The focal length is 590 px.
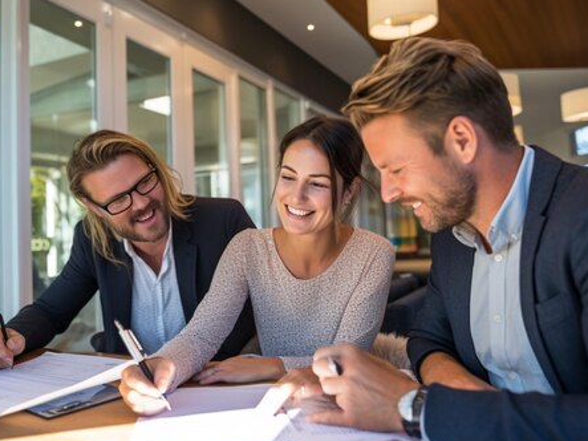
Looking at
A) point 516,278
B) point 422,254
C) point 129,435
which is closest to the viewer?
point 129,435

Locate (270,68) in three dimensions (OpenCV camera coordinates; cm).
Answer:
(-25, -156, 604)

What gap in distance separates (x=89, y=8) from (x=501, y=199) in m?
3.13

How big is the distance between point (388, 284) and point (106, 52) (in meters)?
2.77

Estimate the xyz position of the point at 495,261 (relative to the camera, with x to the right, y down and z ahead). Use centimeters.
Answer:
(37, 8, 112)

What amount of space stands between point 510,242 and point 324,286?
629 mm

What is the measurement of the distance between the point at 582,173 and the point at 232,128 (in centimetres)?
442

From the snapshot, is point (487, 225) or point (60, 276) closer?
point (487, 225)

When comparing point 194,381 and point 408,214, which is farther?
point 408,214

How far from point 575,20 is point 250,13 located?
3157mm

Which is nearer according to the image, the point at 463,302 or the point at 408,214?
the point at 463,302

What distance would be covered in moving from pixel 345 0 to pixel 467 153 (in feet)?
15.7

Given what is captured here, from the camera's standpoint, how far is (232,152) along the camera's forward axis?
5.27 m

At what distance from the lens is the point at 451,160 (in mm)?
1062

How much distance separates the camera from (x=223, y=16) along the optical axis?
202 inches

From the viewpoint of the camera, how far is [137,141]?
2.07 m

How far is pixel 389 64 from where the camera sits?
1092 mm

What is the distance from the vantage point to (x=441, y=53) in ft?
3.47

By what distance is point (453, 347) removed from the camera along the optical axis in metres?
1.25

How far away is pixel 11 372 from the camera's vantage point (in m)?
1.34

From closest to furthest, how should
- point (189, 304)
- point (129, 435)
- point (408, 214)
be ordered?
point (129, 435)
point (189, 304)
point (408, 214)

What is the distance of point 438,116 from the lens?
1044mm

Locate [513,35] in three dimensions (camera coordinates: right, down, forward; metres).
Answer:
(2.26, -1.92, 6.29)
